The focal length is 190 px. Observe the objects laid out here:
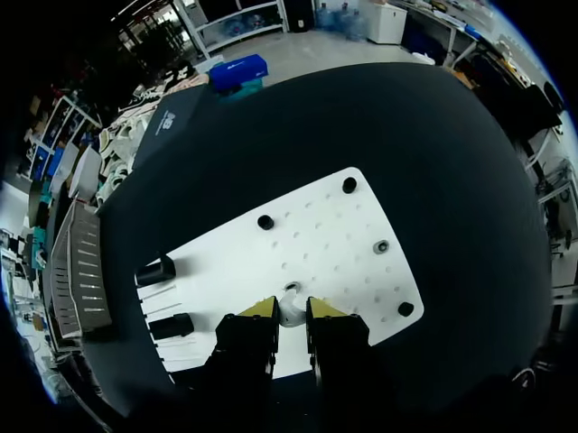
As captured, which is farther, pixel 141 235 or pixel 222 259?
pixel 141 235

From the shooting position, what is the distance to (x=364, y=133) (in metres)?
0.185

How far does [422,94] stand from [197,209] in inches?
14.20

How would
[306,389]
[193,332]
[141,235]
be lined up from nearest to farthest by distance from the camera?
1. [306,389]
2. [193,332]
3. [141,235]

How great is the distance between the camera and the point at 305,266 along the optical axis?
15.7cm

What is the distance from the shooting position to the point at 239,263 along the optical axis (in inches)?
6.52

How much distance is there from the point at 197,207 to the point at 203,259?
0.062 meters

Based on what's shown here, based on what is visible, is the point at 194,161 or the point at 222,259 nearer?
the point at 222,259

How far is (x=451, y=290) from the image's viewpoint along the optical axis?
0.134 metres

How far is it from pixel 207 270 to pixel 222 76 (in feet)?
3.611

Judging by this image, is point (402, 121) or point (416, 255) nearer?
point (416, 255)

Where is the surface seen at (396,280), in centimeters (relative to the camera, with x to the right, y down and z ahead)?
(9.0, 4.6, 14.3)

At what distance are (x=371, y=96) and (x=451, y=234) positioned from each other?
0.198 metres

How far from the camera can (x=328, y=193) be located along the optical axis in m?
0.167

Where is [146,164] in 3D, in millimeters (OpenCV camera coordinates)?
(-242, -103, 235)

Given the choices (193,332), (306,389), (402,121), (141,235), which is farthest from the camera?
(141,235)

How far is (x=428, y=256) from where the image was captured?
14.7 cm

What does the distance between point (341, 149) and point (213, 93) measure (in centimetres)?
61.9

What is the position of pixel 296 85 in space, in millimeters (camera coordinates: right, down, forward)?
(5, -204, 220)

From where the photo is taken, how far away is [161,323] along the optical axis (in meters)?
0.138

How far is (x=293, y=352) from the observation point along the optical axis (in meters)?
0.142

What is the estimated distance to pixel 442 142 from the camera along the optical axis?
169 mm

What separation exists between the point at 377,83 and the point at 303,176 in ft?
0.659
